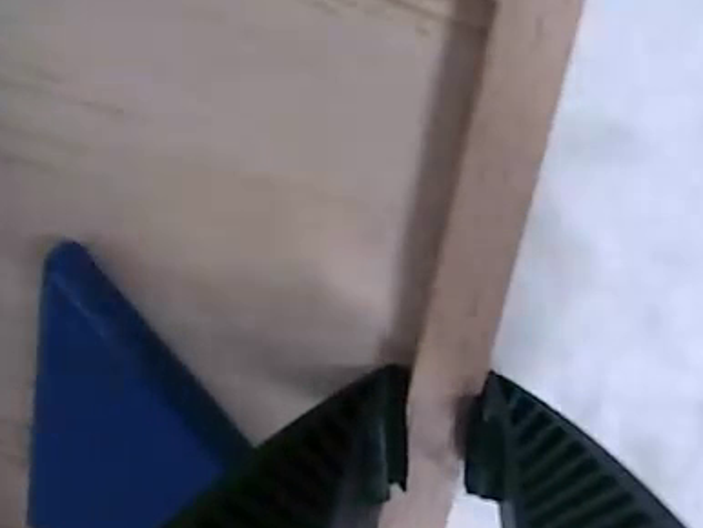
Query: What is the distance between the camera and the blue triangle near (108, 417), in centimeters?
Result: 12.5 cm
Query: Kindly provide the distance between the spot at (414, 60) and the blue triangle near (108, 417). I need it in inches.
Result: 2.7 in
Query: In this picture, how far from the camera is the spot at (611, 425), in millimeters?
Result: 117 mm
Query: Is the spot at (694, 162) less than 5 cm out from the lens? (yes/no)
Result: no
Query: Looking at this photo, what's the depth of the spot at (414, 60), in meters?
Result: 0.099 m
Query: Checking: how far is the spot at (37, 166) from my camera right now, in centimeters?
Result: 11.3 cm
